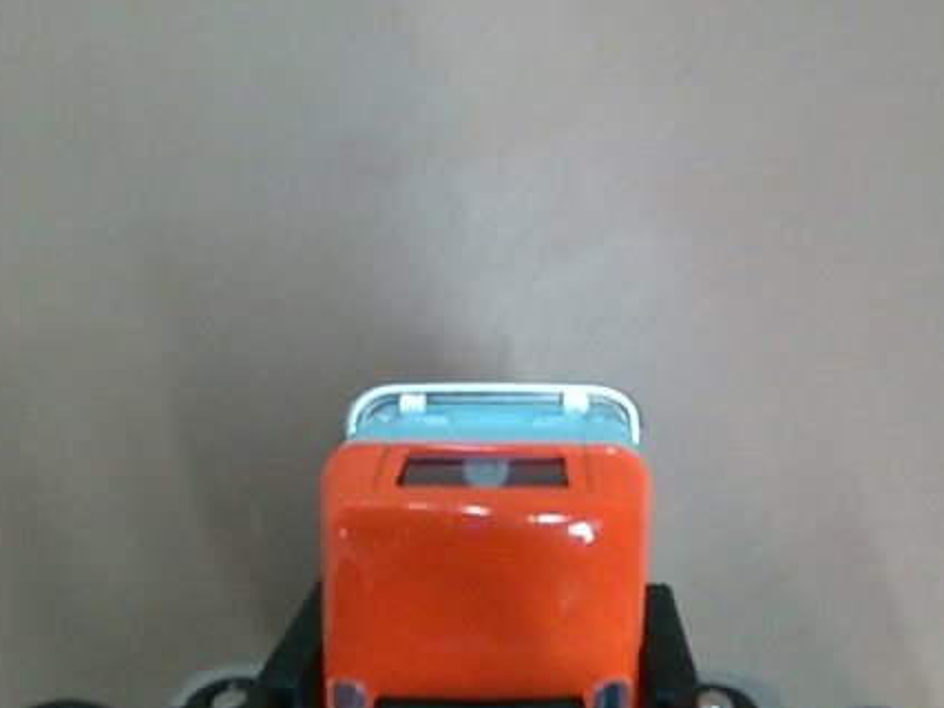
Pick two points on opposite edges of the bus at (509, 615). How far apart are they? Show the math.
Physical size ≈ 4.2 cm
Edges: (323, 615), (642, 615)
Size in pixels = 642 - 323 = 319 px
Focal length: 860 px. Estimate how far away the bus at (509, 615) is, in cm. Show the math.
Distance from the camera = focal length · physical size / size in pixels = 860 · 4.2 / 319 = 11.3 cm
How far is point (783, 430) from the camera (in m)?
0.224
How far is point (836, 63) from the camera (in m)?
0.227
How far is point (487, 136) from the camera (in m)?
0.211
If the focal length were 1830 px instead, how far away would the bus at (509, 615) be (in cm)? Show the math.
Distance from the camera = focal length · physical size / size in pixels = 1830 · 4.2 / 319 = 24.1 cm
